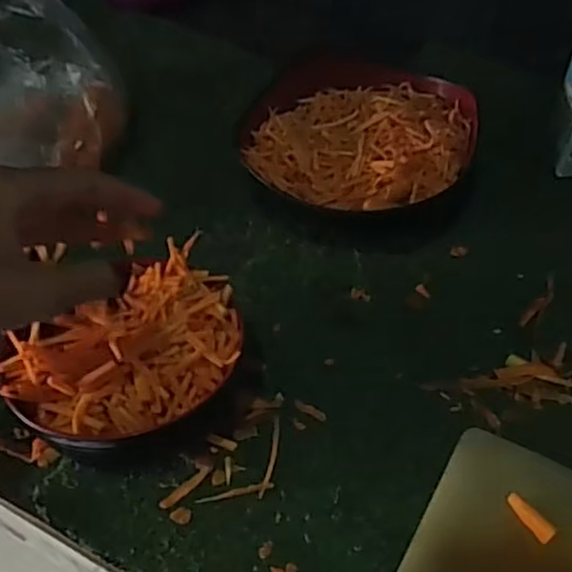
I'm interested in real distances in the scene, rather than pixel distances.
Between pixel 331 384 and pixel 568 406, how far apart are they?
0.163m

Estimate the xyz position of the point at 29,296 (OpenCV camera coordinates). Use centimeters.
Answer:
(-10.6, 0.6, 29.8)

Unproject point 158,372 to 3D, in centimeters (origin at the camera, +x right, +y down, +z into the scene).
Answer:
(-7.6, 5.4, 41.9)

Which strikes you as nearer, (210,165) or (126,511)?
(126,511)

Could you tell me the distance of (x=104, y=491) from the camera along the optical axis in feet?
1.362

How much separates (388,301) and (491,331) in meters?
0.079

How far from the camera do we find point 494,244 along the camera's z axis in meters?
0.558

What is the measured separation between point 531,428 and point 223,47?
512 mm

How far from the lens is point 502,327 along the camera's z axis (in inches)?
19.75

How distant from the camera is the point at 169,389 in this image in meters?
0.421

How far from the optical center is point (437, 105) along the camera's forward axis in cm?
59.3

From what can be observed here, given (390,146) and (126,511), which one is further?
(390,146)

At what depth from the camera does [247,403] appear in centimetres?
45.8

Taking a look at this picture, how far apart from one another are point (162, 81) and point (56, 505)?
1.490 ft

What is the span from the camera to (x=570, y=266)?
0.537 meters

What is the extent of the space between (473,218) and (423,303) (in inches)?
4.04

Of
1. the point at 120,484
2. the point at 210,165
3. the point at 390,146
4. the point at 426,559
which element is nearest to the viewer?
the point at 426,559

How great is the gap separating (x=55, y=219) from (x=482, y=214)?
1.121 ft

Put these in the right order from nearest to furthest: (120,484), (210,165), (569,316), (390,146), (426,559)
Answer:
(426,559) → (120,484) → (569,316) → (390,146) → (210,165)

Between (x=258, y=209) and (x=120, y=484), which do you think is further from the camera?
(x=258, y=209)

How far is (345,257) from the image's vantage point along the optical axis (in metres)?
0.556

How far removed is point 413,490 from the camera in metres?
0.410

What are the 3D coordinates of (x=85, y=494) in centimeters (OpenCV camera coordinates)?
(-12.2, 12.7, 41.5)
